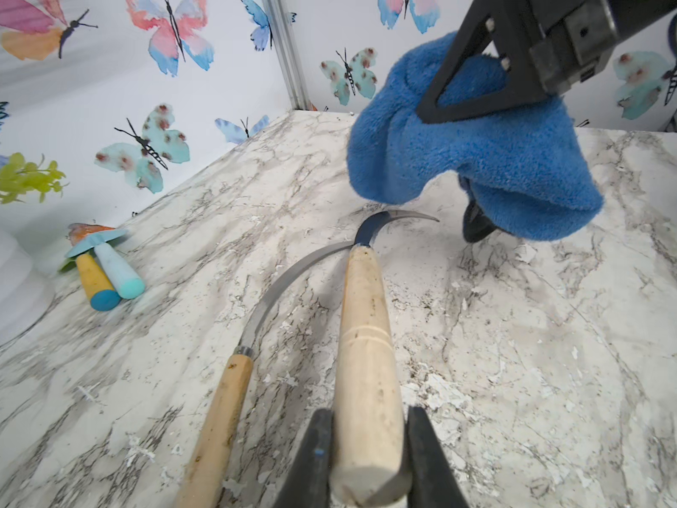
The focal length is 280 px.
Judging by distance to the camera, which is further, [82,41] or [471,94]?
[82,41]

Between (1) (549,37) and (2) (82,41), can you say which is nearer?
(1) (549,37)

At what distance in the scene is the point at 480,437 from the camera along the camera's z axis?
0.182 m

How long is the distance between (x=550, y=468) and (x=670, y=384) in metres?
0.107

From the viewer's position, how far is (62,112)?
1.405 feet

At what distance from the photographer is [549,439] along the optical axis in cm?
17.3

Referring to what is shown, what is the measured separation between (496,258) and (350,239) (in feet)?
0.526

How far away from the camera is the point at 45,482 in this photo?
22.6 centimetres

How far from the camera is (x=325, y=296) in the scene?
292 millimetres

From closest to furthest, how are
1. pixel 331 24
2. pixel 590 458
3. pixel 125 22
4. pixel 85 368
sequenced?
pixel 590 458 → pixel 85 368 → pixel 125 22 → pixel 331 24

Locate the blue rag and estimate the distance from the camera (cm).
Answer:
[477, 162], 17.0 cm

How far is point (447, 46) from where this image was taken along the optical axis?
17.7 centimetres

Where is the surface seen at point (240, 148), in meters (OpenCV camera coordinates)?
(-0.192, -0.196, 0.590)

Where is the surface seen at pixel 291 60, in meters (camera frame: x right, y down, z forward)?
(-0.106, -0.419, 0.680)

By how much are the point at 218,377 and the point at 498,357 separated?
0.233 m

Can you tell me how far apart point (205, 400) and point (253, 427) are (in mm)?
52

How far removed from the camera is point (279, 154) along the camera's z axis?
1.778ft

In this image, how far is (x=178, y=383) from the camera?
0.259m
